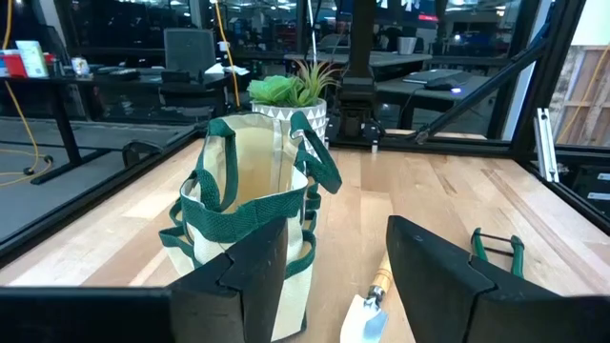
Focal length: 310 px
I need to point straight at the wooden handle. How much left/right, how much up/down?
0.069 meters right, then 0.163 meters down.

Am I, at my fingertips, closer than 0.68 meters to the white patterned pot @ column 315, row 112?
Yes.

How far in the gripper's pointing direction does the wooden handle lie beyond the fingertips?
Approx. 0.172 meters.

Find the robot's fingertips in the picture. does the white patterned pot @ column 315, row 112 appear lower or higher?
Higher.

